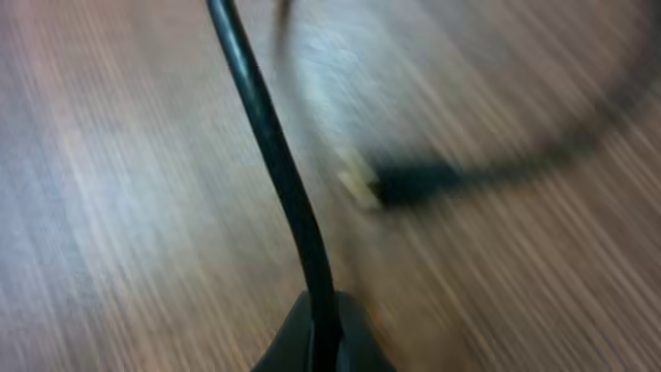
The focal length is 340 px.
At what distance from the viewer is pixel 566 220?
0.092m

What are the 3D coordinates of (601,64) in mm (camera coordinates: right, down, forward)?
(81, -35, 97)

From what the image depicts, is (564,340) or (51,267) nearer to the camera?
(564,340)

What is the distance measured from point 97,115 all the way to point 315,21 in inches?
3.38

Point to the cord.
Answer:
(271,145)

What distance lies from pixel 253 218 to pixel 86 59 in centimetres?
9.2

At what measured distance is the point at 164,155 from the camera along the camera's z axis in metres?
0.114

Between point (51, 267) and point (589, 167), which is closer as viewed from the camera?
point (589, 167)

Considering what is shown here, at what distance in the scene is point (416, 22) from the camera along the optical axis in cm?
10.8

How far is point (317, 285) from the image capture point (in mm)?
79

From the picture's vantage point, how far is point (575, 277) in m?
0.089

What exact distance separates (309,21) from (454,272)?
93mm

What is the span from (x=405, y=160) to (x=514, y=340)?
0.188 feet

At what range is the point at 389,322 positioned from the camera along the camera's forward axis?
9.5 centimetres

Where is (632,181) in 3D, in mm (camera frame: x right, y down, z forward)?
(84, -1, 91)

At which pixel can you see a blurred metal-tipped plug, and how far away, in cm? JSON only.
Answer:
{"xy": [398, 184], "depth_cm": 10.1}

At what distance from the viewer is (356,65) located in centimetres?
10.9

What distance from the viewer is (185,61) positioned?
0.119 meters
